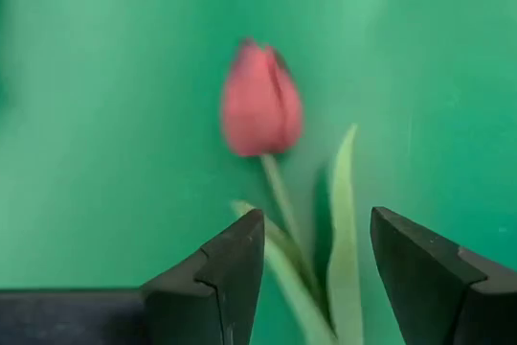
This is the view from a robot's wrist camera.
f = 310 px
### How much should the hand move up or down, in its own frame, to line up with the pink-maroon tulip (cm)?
About 3.6 centimetres up.

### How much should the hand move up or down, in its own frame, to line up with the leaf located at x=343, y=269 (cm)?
About 3.3 centimetres down.

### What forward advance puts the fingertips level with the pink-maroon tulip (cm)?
3.9 centimetres or so.

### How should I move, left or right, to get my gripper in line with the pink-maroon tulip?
The pink-maroon tulip? left.

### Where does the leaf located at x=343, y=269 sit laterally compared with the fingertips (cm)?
Close to 1.6 centimetres right.

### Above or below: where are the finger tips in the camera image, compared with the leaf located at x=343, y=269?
In the camera image, the finger tips are above the leaf located at x=343, y=269.

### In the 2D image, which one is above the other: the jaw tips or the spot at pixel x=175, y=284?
In the 2D image, the jaw tips are above the spot at pixel x=175, y=284.

